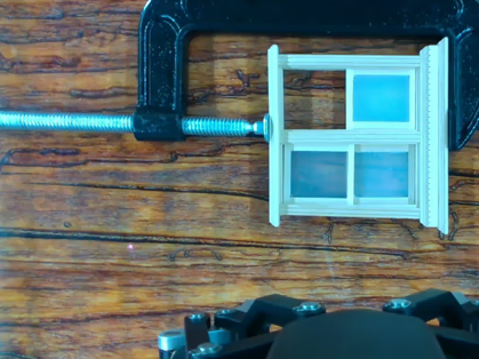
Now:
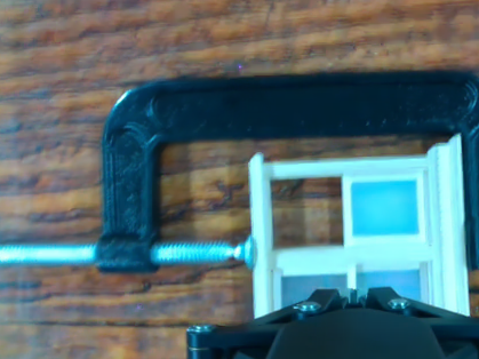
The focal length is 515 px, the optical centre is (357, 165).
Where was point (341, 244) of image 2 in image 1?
[343, 127]
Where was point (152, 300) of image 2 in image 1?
[178, 168]
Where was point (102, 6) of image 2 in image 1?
out of view
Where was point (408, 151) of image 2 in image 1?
[403, 52]
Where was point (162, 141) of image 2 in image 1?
[192, 30]
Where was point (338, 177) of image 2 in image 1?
[343, 71]
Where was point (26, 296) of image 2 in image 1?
[66, 162]
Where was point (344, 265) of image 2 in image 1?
[345, 145]
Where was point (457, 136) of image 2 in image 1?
[446, 39]
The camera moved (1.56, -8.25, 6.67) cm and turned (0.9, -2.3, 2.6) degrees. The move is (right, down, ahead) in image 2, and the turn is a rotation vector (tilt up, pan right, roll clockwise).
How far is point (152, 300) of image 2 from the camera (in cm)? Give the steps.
Match in image 1: (178, 168)
Lens distortion: small
Corrected for the turn = (178, 168) rotated by (-0.9, 2.3, -2.6) degrees = (201, 184)
Shift in y = 184 − 300 = -116 px
Pixels from centre = 184 − 165 = 19 px
Depth = (focal length × move down − pixels from centre × move ahead) / shift = (515 × (-8.25) − 19 × 6.67) / (-116) = (-4248.75 − 126.73) / (-116) = -4375.48 / (-116) = 37.7 cm
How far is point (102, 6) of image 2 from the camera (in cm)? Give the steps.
Match in image 1: out of view, so can't triangulate
Estimated depth ≈ 38.7 cm
